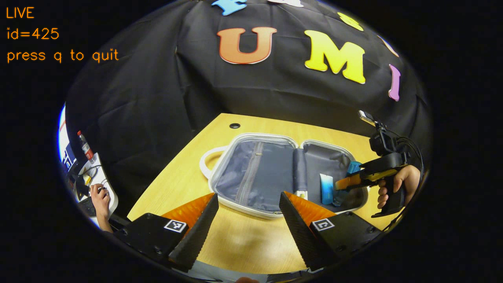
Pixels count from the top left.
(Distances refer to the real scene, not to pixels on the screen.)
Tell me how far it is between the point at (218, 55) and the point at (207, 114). Looks like 0.404m.
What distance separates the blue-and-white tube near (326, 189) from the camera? I'd estimate 0.278m.
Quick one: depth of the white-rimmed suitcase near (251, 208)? 0.210m or so.
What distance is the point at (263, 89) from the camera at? Around 0.563m.
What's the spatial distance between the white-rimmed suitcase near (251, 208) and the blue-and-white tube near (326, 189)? It's about 0.220m.
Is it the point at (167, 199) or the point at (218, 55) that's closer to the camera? the point at (167, 199)
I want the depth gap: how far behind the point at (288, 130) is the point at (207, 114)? Approximately 0.147m.
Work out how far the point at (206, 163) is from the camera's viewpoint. About 0.345m.
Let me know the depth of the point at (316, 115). The point at (316, 115) sits about 0.580m away.
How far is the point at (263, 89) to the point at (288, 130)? About 0.263m, straight-line.
